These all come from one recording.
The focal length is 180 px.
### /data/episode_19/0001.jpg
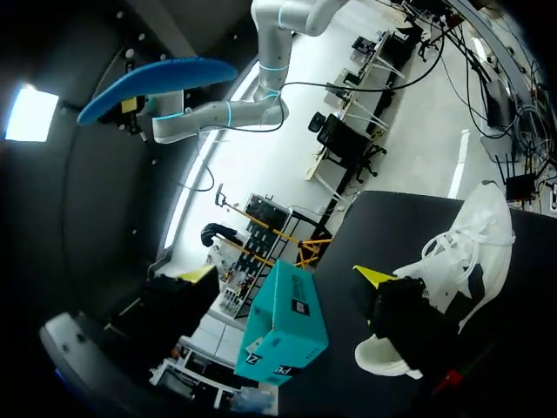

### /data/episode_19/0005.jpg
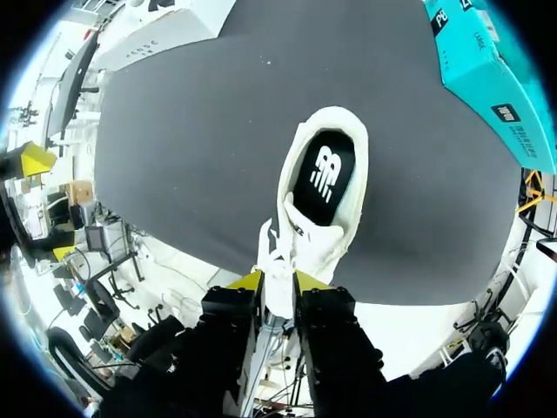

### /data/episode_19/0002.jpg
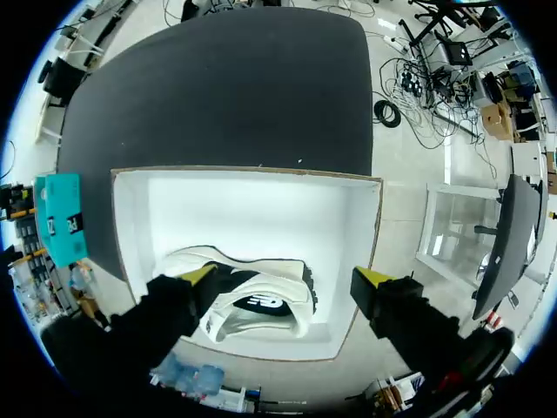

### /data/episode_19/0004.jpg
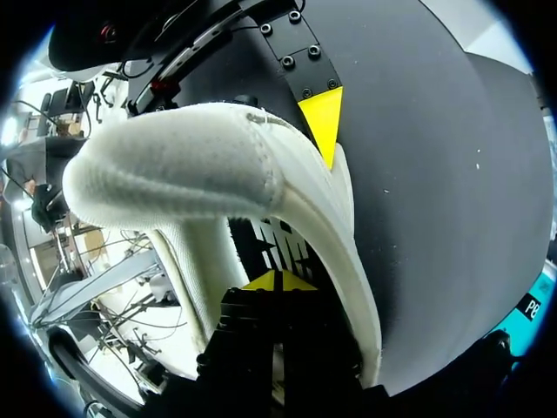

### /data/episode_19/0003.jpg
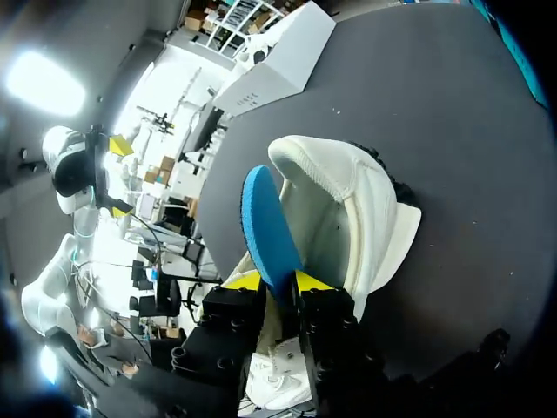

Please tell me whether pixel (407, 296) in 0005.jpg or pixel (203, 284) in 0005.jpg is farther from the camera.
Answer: pixel (203, 284) in 0005.jpg
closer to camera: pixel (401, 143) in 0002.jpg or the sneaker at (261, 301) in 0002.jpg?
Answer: the sneaker at (261, 301) in 0002.jpg
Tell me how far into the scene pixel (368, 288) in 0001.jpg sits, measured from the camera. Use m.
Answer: 0.08 m
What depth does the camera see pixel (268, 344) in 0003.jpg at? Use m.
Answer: 0.10 m
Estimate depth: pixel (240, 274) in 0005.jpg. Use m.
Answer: 0.30 m
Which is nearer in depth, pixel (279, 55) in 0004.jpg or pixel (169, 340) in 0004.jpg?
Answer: pixel (279, 55) in 0004.jpg
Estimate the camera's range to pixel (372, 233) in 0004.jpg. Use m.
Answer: 0.12 m
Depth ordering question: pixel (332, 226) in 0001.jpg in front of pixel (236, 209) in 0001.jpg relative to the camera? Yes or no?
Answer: no
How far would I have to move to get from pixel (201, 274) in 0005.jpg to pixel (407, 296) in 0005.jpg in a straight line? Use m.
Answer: 1.38 m
